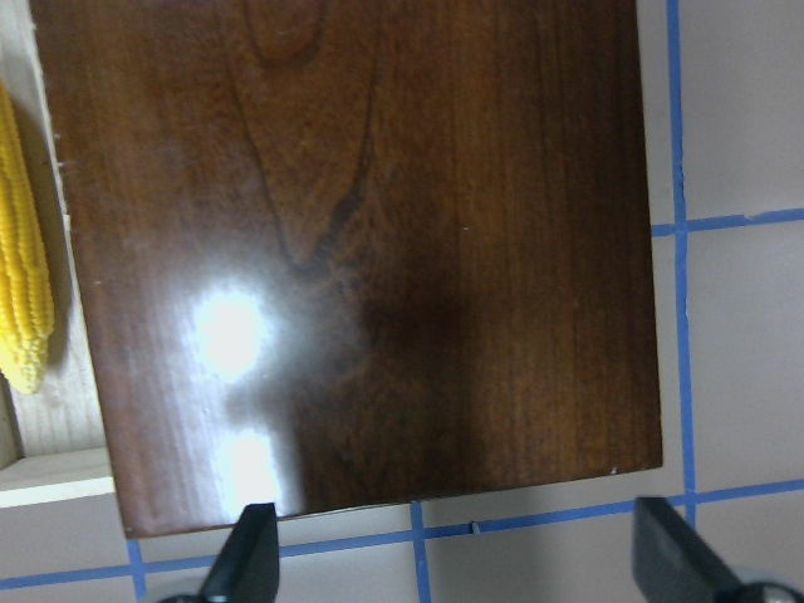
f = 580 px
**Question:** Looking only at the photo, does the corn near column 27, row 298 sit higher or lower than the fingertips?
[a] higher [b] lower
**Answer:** a

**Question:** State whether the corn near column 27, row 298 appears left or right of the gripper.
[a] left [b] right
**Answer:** a

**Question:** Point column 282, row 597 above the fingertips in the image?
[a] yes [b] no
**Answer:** b

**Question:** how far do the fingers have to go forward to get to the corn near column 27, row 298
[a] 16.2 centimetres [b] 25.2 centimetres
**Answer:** a

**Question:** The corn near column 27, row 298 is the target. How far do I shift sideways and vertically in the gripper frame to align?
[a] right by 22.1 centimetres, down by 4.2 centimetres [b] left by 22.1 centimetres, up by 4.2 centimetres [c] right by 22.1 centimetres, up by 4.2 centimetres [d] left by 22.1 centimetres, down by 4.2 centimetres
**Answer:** b

